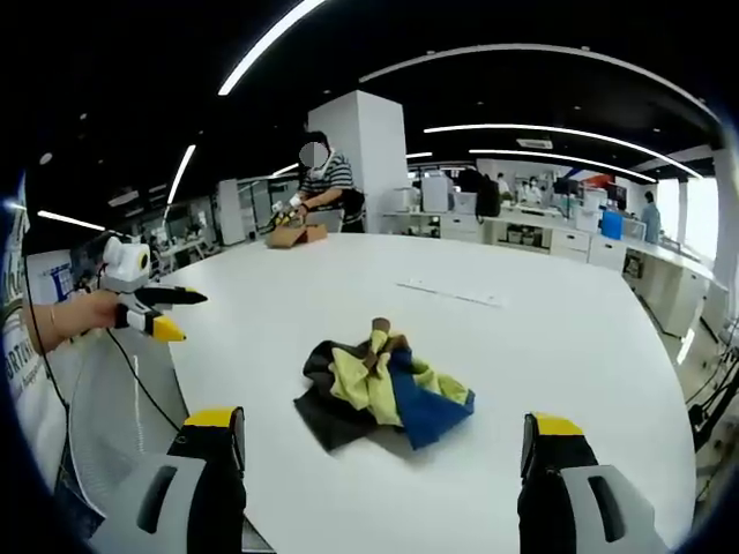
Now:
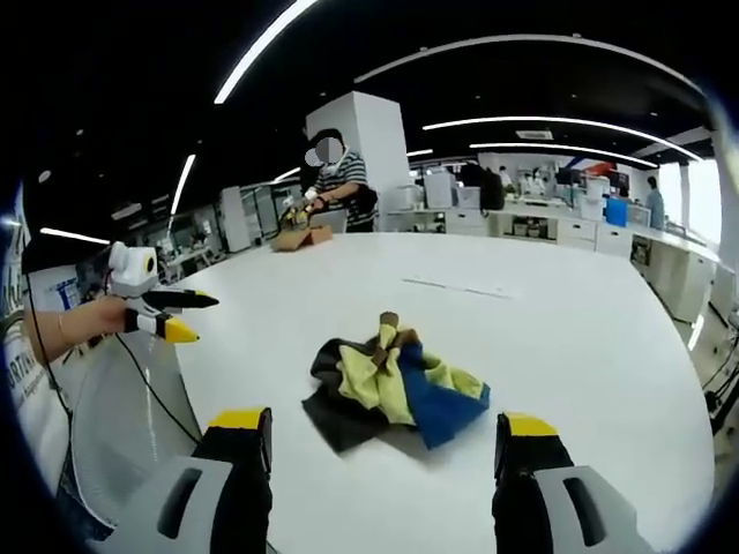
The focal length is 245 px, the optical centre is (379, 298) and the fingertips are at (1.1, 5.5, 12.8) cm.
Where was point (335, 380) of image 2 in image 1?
[327, 381]
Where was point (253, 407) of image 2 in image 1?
[227, 406]
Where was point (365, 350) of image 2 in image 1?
[357, 353]
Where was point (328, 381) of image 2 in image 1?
[320, 381]
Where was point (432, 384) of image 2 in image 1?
[420, 389]
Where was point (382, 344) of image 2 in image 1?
[374, 349]
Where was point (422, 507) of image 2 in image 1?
[406, 504]
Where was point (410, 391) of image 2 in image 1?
[399, 394]
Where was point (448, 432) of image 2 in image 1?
[433, 434]
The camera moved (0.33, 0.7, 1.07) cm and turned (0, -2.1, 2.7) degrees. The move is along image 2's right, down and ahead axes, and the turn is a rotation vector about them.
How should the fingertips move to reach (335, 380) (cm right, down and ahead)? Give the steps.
Same point in image 1: (327, 381)
Lens distortion: small
With the camera's turn undone = (327, 381) rotated by (0, 2.1, -2.7) degrees = (340, 383)
Disparity in x = 340 - 335 = 5 px, too small to triangulate
Depth: about 27.0 cm
Right of the camera: about -5.1 cm
Down from the camera: about 9.5 cm
Offset = (right, down, depth) - fingertips = (-5.1, 9.5, 27.0) - (1.1, 5.5, 12.8) = (-6.2, 4.0, 14.2) cm
Between the fingers? no
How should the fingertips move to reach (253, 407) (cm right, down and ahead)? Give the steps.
Same point in image 1: (227, 406)
Lens distortion: too large to triangulate
Depth: about 28.8 cm
Right of the camera: about -17.7 cm
Down from the camera: about 15.4 cm
Offset = (right, down, depth) - fingertips = (-17.7, 15.4, 28.8) - (1.1, 5.5, 12.8) = (-18.8, 9.9, 16.0) cm
Between the fingers? no
